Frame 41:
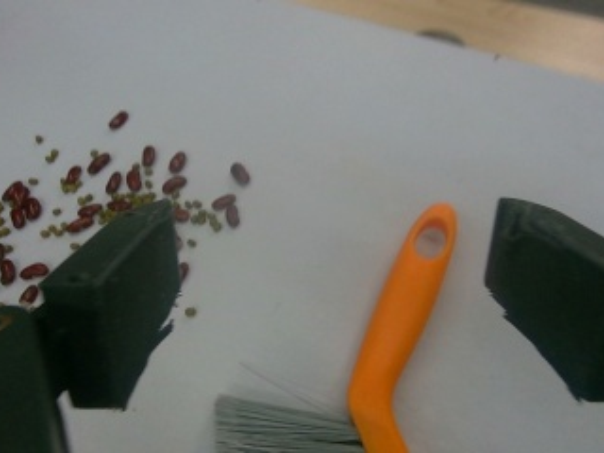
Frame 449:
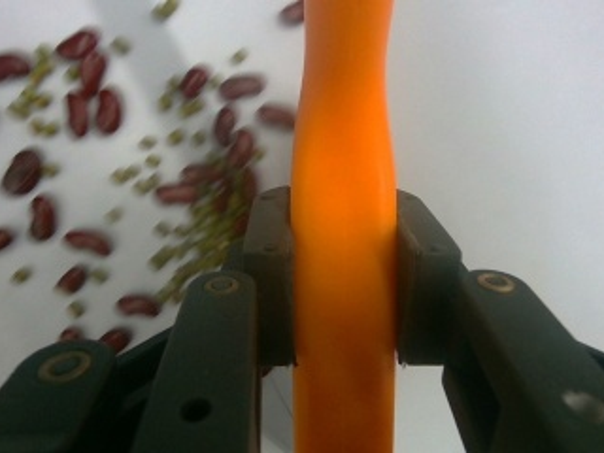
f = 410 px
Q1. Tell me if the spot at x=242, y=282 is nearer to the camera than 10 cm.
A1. Yep.

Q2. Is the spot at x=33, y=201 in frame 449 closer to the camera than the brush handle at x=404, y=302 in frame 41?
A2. Yep.

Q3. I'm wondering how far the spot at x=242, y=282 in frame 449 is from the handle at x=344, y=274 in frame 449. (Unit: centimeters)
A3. 2 cm.

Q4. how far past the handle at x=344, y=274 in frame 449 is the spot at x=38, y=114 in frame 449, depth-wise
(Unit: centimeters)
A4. 6 cm.

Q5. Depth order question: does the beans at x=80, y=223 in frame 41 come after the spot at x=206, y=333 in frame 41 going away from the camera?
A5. Yep.

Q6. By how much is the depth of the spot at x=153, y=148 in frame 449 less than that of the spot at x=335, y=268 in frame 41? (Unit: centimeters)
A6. 7 cm.

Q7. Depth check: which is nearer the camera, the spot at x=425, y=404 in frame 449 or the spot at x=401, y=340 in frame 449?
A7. The spot at x=401, y=340 in frame 449.

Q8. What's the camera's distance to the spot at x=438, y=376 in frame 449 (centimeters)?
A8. 18 cm.

